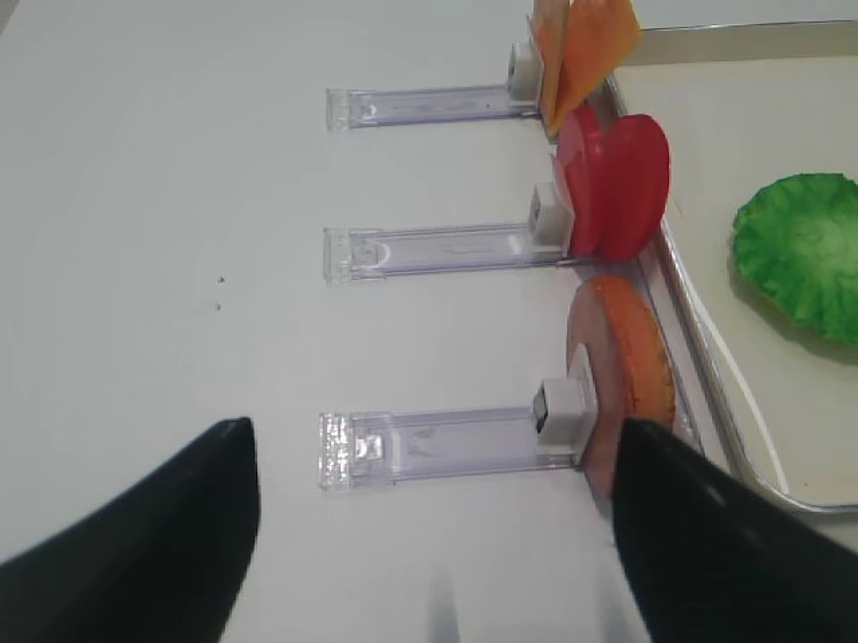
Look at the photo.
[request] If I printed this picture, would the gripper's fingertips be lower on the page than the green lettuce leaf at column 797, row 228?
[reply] yes
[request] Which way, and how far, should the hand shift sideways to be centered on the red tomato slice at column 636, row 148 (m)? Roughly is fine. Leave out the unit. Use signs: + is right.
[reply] +0.11
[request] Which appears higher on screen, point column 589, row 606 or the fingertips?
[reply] the fingertips
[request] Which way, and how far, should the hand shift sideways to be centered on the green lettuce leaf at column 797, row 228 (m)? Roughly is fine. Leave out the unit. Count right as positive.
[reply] +0.22
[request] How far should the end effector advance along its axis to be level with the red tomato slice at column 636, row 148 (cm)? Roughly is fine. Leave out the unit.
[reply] 25
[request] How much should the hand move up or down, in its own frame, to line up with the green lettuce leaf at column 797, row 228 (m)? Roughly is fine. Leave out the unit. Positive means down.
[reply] +0.04
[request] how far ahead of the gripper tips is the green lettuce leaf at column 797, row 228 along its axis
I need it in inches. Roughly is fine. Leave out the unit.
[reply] 11
